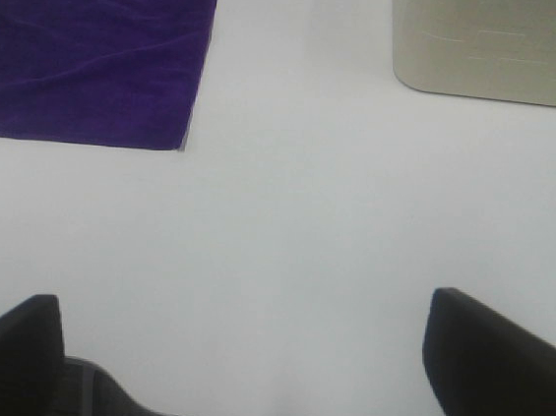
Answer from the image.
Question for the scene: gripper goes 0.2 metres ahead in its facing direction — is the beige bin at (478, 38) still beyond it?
yes

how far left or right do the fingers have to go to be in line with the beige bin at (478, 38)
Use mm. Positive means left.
-204

